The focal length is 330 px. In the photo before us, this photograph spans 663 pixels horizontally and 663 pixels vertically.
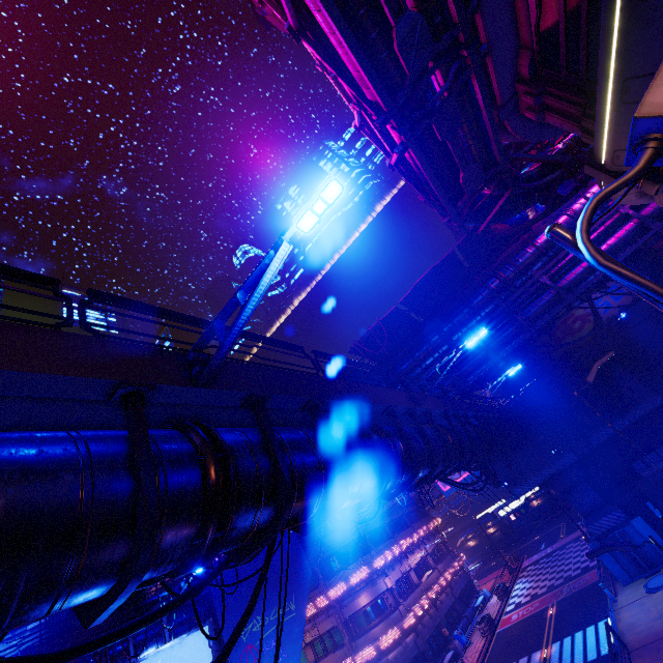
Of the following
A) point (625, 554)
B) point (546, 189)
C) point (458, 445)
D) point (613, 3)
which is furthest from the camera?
point (625, 554)

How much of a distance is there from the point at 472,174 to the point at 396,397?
25.0 ft

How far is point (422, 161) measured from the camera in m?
9.34

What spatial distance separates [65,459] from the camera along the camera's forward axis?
10.4ft

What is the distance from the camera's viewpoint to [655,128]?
5.41 ft

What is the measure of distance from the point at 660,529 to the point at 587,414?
331 inches

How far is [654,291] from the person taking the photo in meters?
1.59

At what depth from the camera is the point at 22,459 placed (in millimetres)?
2945

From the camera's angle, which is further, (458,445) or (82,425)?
(458,445)

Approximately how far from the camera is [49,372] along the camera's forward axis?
3.32 m

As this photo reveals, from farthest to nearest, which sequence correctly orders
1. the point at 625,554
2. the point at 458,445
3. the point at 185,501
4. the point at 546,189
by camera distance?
the point at 625,554 > the point at 546,189 > the point at 458,445 > the point at 185,501

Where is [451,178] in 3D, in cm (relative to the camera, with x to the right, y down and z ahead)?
(402, -513, 1112)

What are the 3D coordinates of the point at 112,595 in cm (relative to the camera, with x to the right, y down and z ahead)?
(-214, 257, 323)

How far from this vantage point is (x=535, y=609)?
28641 millimetres

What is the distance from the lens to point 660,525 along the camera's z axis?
76.4 feet

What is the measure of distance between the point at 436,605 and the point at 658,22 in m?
42.3

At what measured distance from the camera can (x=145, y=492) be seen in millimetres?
3322

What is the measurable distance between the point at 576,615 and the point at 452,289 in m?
24.9

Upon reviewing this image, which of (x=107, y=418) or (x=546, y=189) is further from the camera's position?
(x=546, y=189)

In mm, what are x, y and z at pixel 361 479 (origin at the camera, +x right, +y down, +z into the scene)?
(606, 3030, 6805)

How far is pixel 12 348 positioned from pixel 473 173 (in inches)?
475

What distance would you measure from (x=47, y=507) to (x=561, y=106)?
12.7 meters

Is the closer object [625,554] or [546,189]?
[546,189]
